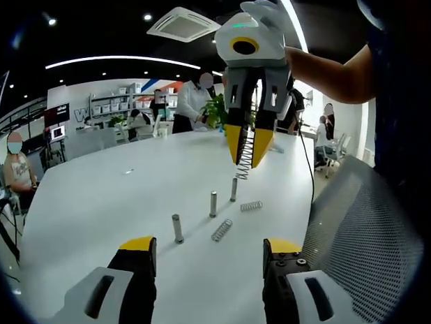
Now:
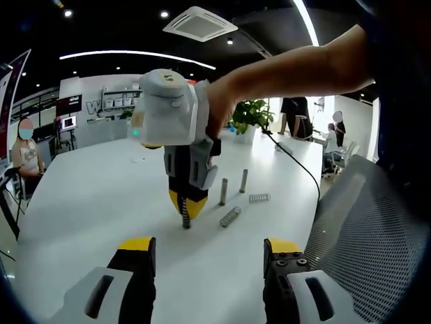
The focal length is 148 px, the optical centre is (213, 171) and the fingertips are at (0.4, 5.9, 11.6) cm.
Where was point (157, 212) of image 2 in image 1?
[151, 225]
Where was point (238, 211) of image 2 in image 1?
[230, 223]
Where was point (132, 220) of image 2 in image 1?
[127, 236]
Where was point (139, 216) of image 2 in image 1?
[134, 232]
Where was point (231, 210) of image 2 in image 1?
[222, 223]
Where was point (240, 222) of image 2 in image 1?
[232, 232]
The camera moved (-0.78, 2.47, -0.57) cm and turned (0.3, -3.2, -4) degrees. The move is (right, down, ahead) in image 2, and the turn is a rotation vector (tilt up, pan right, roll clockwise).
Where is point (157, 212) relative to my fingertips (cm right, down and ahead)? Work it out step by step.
Same point in image 1: (151, 225)
Lens distortion: too large to triangulate
Depth ≈ 26.6 cm
Right of the camera ≈ -11.0 cm
Down from the camera ≈ 8.1 cm
From the fingertips = (right, down, depth) - fingertips = (-11.0, 8.1, 26.6) - (0.4, 5.9, 11.6) = (-11.4, 2.2, 15.0) cm
Would the fingertips close on that exact spot? no
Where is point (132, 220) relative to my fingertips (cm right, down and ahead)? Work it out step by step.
Same point in image 1: (127, 236)
Lens distortion: too large to triangulate
Depth ≈ 23.5 cm
Right of the camera ≈ -15.3 cm
Down from the camera ≈ 9.2 cm
From the fingertips = (right, down, depth) - fingertips = (-15.3, 9.2, 23.5) - (0.4, 5.9, 11.6) = (-15.7, 3.3, 11.9) cm
Would the fingertips close on that exact spot? no
